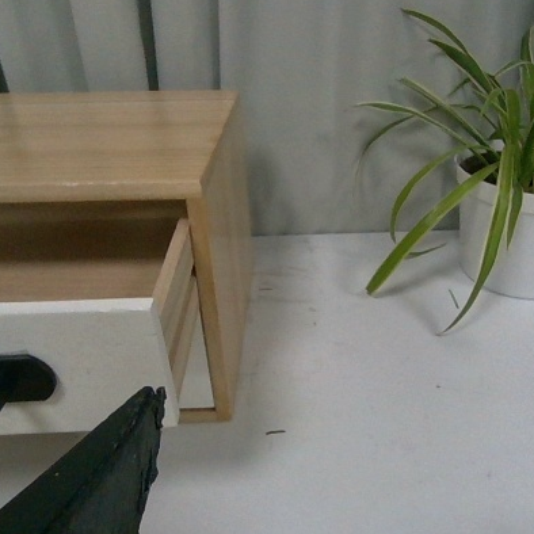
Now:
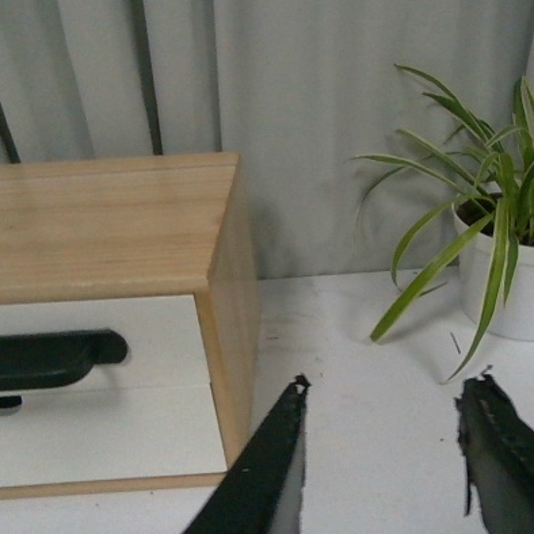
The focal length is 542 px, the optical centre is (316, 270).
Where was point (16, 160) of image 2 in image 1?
[7, 97]
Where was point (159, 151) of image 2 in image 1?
[155, 88]
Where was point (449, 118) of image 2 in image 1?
[454, 69]
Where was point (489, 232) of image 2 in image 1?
[493, 180]
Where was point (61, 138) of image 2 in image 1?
[54, 73]
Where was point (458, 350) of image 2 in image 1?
[456, 305]
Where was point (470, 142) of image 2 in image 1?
[475, 97]
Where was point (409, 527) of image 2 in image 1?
[403, 467]
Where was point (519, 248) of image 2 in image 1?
[524, 197]
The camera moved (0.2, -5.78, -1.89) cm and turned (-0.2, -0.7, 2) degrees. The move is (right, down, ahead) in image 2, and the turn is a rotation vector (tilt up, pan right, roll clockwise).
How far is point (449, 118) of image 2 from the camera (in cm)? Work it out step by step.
In image 1: (454, 69)
Lens distortion: small
With the camera's turn undone = (454, 69) rotated by (0.2, 0.7, -2) degrees = (454, 61)
Parallax in y = 61 - 118 = -57 px
Pixels from centre = 61 - 270 = -209 px
Depth = (focal length * move down - pixels from centre * move ahead) / parallax = (542 * (-5.78) - (-209) * (-1.89)) / (-57) = (-3132.76 - 395.01) / (-57) = -3527.77 / (-57) = 61.9 cm
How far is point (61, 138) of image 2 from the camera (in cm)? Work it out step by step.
In image 1: (54, 73)
Lens distortion: small
With the camera's turn undone = (54, 73) rotated by (0.2, 0.7, -2) degrees = (55, 81)
Parallax in y = 81 - 138 = -57 px
Pixels from centre = 81 - 270 = -189 px
Depth = (focal length * move down - pixels from centre * move ahead) / parallax = (542 * (-5.78) - (-189) * (-1.89)) / (-57) = (-3132.76 - 357.21) / (-57) = -3489.97 / (-57) = 61.2 cm
